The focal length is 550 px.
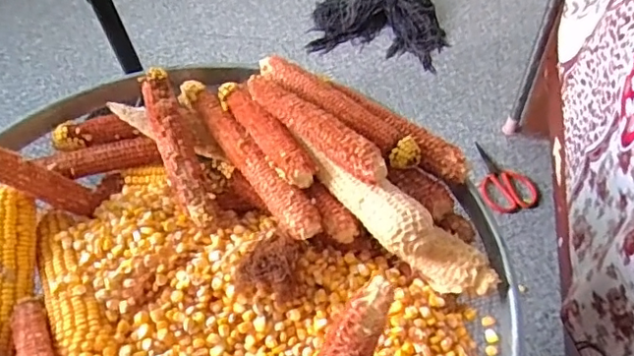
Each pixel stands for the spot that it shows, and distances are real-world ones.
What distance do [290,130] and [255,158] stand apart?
0.136 ft

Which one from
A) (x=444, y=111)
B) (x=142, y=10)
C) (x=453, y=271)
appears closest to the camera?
(x=453, y=271)

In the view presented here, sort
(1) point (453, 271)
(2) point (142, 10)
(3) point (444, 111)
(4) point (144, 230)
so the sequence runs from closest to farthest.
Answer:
(1) point (453, 271) → (4) point (144, 230) → (3) point (444, 111) → (2) point (142, 10)

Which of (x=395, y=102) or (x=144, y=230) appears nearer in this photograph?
(x=144, y=230)

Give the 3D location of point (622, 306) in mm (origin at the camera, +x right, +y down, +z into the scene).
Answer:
(291, 122, 527)

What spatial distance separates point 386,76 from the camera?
1.245 metres

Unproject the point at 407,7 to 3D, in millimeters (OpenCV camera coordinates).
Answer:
(218, -410, 1332)

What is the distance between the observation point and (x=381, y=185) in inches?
17.41

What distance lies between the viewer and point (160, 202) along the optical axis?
523mm

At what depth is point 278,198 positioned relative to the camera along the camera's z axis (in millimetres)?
474

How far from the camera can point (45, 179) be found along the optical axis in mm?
495

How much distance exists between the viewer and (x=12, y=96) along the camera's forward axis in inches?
49.51

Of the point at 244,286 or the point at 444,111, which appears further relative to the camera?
the point at 444,111

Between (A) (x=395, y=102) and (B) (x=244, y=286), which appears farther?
(A) (x=395, y=102)

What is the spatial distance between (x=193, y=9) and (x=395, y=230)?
1.200 meters

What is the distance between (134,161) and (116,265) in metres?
0.124

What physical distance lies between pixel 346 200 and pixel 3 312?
30.6cm

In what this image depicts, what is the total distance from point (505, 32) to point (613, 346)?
929 mm

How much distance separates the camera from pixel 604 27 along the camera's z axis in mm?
664

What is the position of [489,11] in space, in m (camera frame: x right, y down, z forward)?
(0.427, -0.411, 1.370)

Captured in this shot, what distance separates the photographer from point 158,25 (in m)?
1.416

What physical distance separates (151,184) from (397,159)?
0.247 metres

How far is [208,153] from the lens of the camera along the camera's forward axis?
55.2 cm
